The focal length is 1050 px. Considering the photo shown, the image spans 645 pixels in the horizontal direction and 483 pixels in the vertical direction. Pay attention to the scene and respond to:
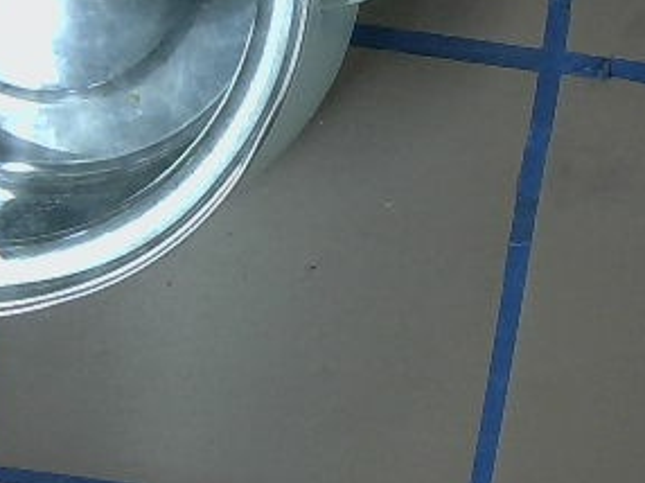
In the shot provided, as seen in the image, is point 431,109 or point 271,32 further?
point 431,109

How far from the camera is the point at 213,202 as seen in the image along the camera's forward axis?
1.098ft

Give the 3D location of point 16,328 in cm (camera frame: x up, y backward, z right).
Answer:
(-4.0, -51.6, -14.2)

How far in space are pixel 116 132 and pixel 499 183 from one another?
0.164m

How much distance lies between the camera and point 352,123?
0.463 meters

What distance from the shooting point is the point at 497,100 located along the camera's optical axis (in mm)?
451

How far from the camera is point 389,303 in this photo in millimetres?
486

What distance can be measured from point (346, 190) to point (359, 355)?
0.262ft

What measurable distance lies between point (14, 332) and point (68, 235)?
177mm

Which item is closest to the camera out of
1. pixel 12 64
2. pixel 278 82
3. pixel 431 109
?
pixel 278 82

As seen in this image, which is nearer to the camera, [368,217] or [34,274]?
[34,274]

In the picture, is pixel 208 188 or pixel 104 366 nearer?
pixel 208 188

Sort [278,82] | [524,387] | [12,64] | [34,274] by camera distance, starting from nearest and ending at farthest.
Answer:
1. [278,82]
2. [34,274]
3. [12,64]
4. [524,387]

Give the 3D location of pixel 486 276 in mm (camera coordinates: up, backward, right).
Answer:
(-16, -475, 74)

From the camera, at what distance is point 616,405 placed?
1.592ft

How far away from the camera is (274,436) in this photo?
51.5 cm

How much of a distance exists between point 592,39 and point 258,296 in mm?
191

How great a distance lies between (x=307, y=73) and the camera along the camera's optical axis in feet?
1.148

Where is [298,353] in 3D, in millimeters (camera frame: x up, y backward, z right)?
(-52, -500, -11)

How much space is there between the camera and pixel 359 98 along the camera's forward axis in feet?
1.508

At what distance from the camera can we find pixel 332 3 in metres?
0.330

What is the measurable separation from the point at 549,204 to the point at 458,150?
4.7 centimetres

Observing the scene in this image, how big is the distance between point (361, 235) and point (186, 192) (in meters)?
0.153
